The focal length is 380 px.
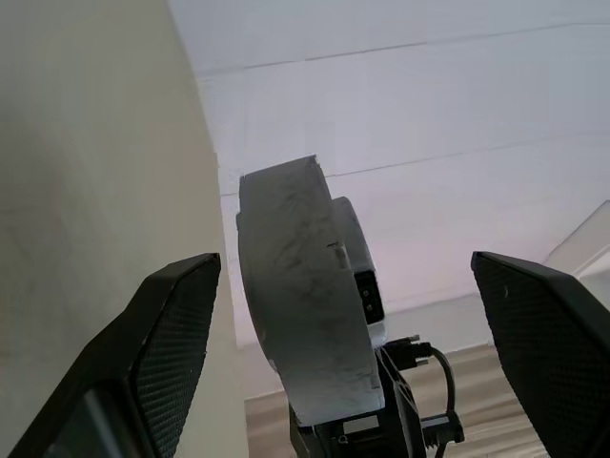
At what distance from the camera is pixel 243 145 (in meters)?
0.71

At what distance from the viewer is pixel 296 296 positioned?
0.09 meters

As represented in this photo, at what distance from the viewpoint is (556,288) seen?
0.07 meters

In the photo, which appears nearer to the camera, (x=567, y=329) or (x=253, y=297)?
(x=567, y=329)

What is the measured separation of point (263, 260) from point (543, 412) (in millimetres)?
68

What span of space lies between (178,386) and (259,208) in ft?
0.17

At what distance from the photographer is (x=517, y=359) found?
0.08m

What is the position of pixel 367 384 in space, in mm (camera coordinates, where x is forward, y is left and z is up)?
(104, -17, -43)

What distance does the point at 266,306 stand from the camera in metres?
0.09

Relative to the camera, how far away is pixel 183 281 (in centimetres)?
7.8

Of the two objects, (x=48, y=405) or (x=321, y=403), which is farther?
(x=321, y=403)

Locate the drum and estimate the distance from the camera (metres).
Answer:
(305, 315), 0.096 metres

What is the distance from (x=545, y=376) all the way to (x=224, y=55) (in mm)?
616

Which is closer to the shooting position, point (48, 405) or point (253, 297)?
point (48, 405)

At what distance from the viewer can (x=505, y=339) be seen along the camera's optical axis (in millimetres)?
89

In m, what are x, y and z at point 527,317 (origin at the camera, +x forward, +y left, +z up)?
(0.078, -0.046, -0.019)

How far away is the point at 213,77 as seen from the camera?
608 mm
